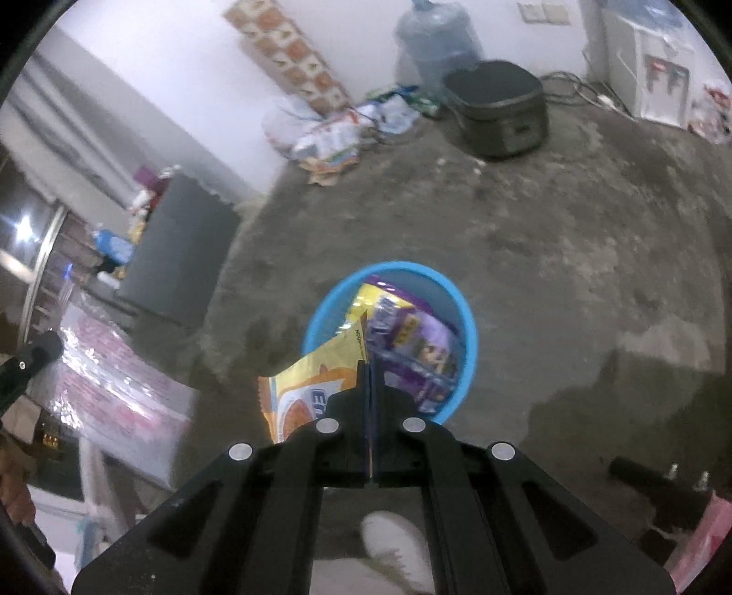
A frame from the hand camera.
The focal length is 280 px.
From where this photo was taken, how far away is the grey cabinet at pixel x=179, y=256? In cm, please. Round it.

roughly 91 cm

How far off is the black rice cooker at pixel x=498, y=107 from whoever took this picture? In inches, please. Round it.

roughly 20 in

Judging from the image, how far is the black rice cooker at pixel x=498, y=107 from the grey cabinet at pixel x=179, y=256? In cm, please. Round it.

roughly 118 cm

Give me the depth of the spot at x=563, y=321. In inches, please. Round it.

roughly 19 in

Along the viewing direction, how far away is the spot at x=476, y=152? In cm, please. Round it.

roughly 71 cm

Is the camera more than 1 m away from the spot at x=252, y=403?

no

